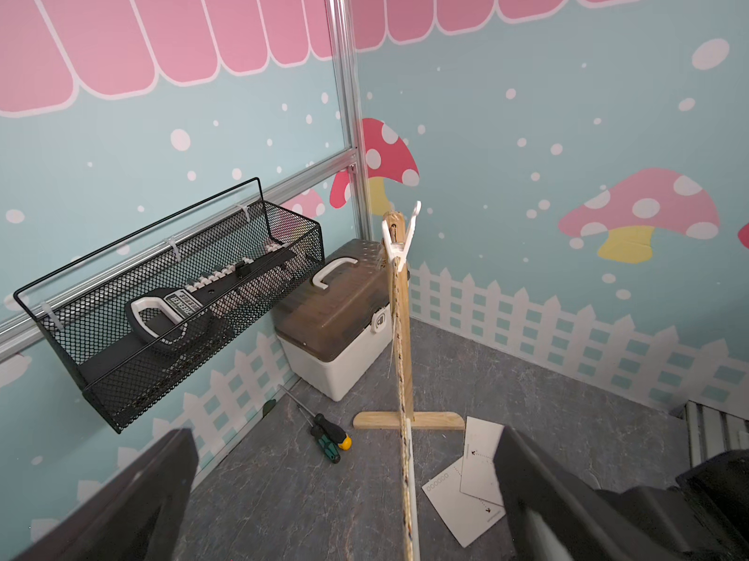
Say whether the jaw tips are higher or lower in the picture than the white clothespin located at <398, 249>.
Lower.
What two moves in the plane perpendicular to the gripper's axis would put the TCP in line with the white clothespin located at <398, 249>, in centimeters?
5.9 centimeters to the right, then 4.1 centimeters down.
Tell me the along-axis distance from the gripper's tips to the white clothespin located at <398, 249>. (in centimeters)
24.0 centimeters.
